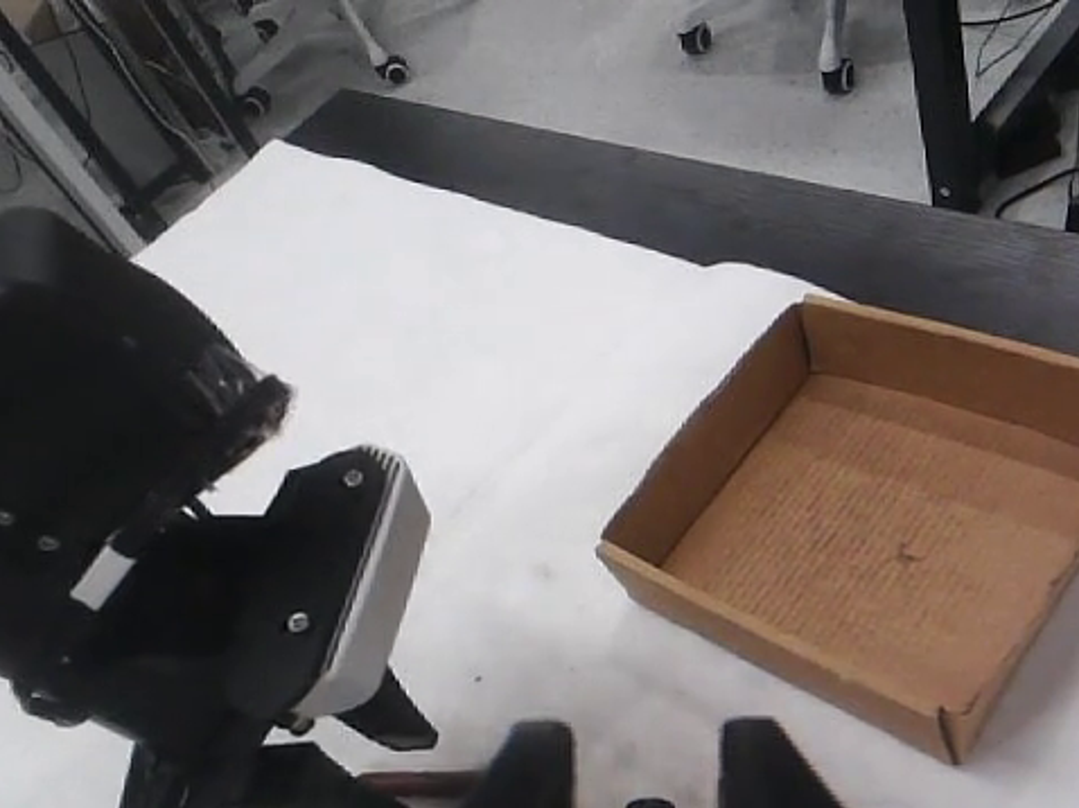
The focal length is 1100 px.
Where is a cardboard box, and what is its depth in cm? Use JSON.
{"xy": [874, 513], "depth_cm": 45.0}
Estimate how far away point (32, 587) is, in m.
0.269
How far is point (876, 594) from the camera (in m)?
0.425
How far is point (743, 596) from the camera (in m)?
0.443
